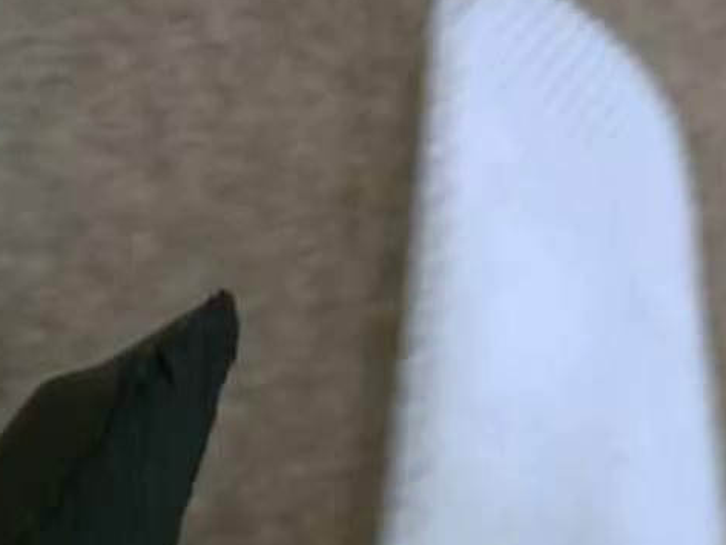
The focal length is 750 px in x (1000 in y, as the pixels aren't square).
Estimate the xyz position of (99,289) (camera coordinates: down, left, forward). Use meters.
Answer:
(0.002, 0.046, 0.142)

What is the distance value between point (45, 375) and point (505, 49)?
11.6cm

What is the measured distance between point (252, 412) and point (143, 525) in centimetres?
4.9

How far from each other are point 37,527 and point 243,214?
81 mm

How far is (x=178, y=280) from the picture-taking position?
14.7 cm

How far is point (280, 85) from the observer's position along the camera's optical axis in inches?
6.53

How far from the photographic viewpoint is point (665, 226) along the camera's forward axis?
18.8 cm

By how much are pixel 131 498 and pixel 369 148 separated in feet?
0.297

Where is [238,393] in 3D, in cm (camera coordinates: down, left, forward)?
(1.7, 2.2, 14.5)

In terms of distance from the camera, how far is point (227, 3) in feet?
0.549

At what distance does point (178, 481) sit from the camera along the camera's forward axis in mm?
105

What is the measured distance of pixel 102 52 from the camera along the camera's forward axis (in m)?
0.155

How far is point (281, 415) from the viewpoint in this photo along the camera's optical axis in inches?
5.75

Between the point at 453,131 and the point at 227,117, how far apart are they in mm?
50

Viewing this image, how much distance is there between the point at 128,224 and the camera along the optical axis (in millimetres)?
147

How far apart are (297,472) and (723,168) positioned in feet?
0.455

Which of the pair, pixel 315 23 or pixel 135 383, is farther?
pixel 315 23

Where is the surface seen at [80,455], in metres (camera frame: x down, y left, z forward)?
(0.015, 0.030, 0.086)

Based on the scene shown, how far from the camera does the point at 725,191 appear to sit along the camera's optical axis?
19.9 centimetres
